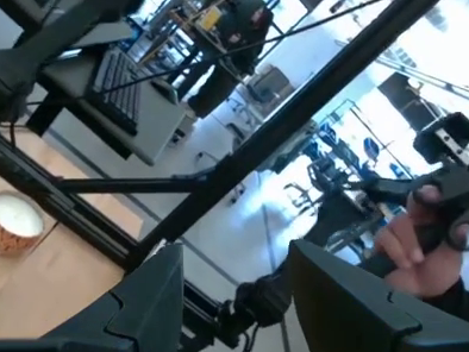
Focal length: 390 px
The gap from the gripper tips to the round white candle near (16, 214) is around 325 millimetres.
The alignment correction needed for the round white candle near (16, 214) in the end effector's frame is 188 millimetres left and 98 millimetres down.
